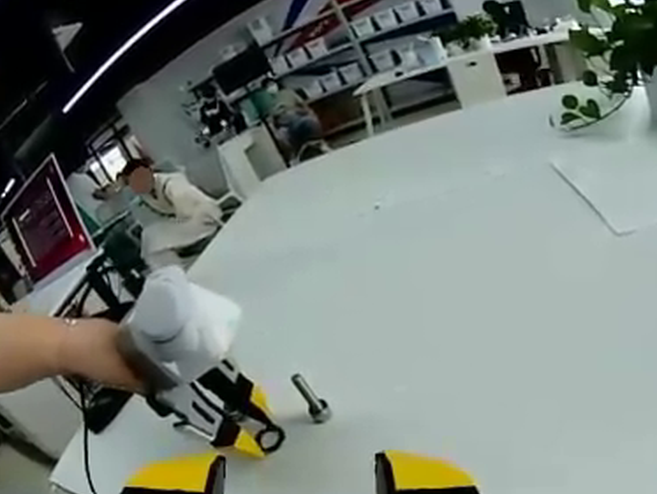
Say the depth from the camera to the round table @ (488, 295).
Around 38.0cm
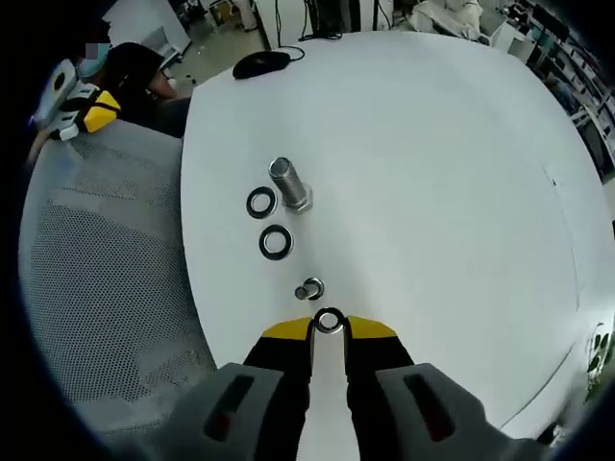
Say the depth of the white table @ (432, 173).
Around 19.9cm
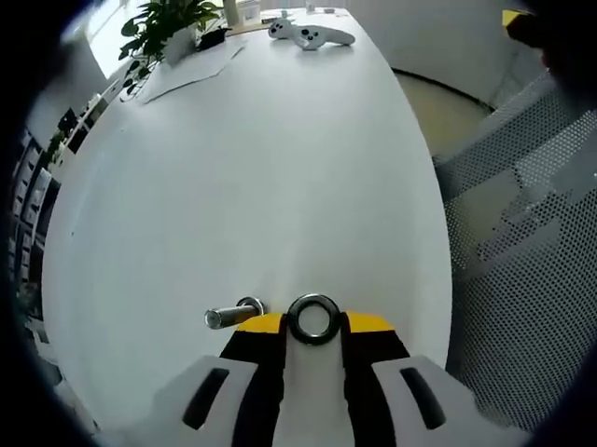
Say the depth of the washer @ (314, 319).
Around 12.4cm
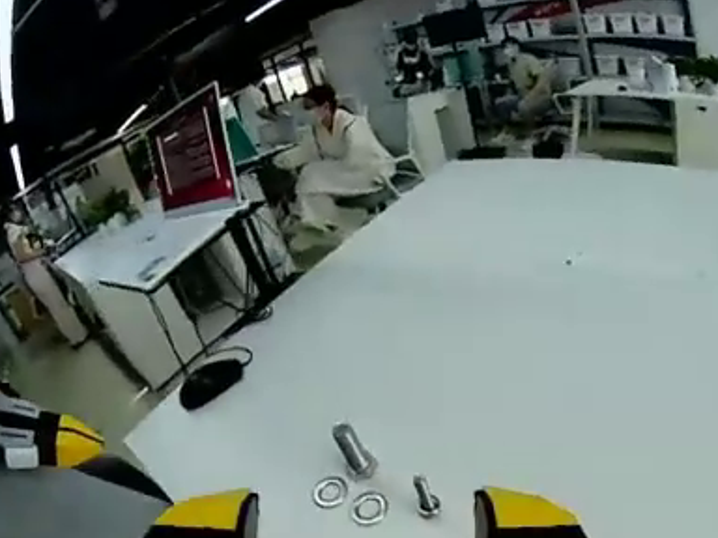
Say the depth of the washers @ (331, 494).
Around 34.4cm
